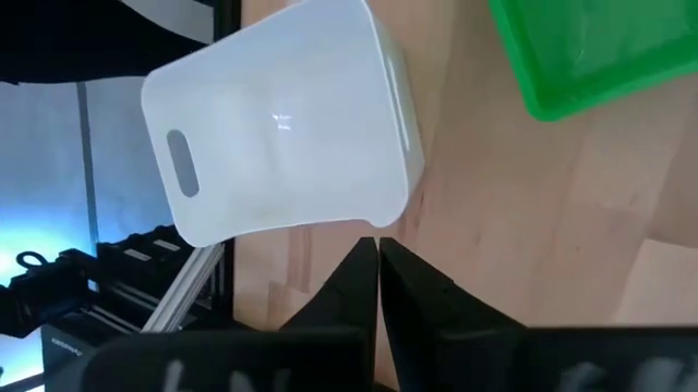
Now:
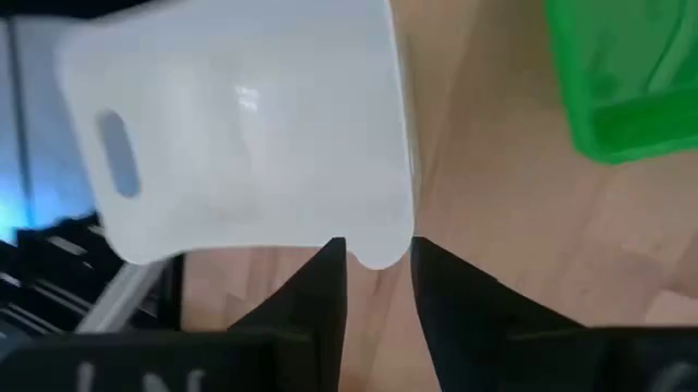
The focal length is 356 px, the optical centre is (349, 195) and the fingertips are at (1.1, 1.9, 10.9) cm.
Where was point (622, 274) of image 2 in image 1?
[607, 230]
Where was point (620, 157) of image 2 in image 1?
[558, 114]
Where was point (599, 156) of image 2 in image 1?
[543, 117]
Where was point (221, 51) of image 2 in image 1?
[257, 77]
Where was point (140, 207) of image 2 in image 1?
[199, 204]
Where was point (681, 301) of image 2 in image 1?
[664, 248]
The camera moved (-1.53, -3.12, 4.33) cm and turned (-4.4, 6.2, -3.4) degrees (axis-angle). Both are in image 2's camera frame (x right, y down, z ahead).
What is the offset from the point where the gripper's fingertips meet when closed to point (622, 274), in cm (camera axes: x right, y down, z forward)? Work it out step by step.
Match in image 1: (607, 230)
Lens distortion: small
Without the rotation = (607, 230) rotated by (4.4, -6.2, 3.4) degrees = (550, 214)
Parallax in x = 550 - 622 = -72 px
Pixels from centre = 550 - 349 = 201 px
Depth = (focal length · move right - pixels from centre · move ahead) / parallax = (356 · (-1.53) - 201 · 4.33) / (-72) = (-544.68 - 870.33) / (-72) = -1415.01 / (-72) = 19.7 cm
Right of the camera ≈ 15.3 cm
Down from the camera ≈ 4.5 cm
From the fingertips = (right, down, depth) - fingertips = (15.3, 4.5, 19.7) - (1.1, 1.9, 10.9) = (14.2, 2.6, 8.8) cm
Would the fingertips close on that exact spot? no
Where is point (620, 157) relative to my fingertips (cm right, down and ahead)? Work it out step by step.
Match in image 1: (558, 114)
Lens distortion: small
Without the rotation = (558, 114) rotated by (4.4, -6.2, 3.4) degrees = (517, 101)
Parallax in x = 517 - 620 = -103 px
Pixels from centre = 517 - 349 = 168 px
Depth = (focal length · move right - pixels from centre · move ahead) / parallax = (356 · (-1.53) - 168 · 4.33) / (-103) = (-544.68 - 727.44) / (-103) = -1272.12 / (-103) = 12.4 cm
Right of the camera = (x - centre x) · depth / focal length = (620 - 349) · 12.4 / 356 = 9.4 cm
Down from the camera = (y - centre y) · depth / focal length = (157 - 195) · 12.4 / 356 = -1.3 cm
From the fingertips = (right, down, depth) - fingertips = (9.4, -1.3, 12.4) - (1.1, 1.9, 10.9) = (8.3, -3.2, 1.5) cm
Would the fingertips close on that exact spot? no
